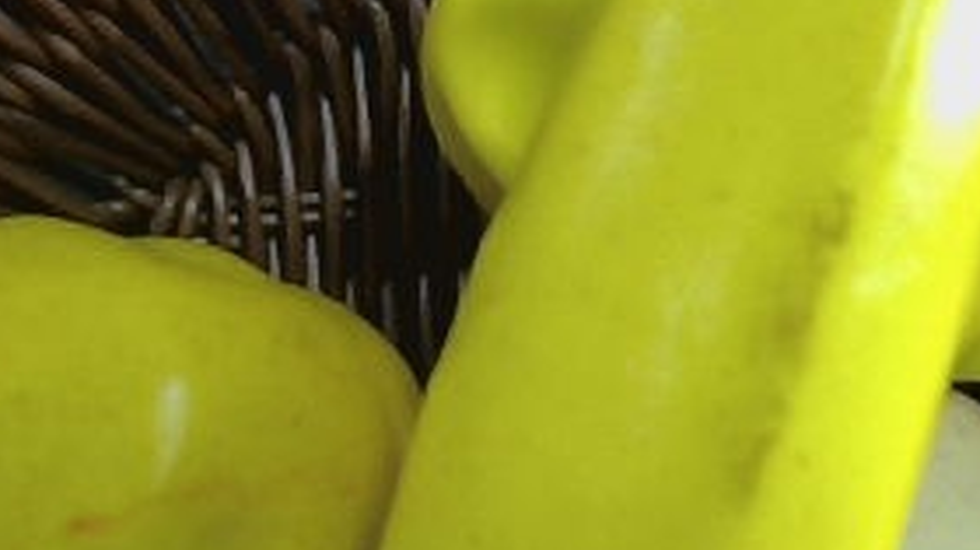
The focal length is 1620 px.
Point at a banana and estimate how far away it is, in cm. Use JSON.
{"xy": [670, 443], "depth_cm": 11.3}
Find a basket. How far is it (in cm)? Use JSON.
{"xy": [148, 19], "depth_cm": 21.2}
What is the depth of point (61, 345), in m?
0.156
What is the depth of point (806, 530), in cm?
11.3
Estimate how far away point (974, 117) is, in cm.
11.8
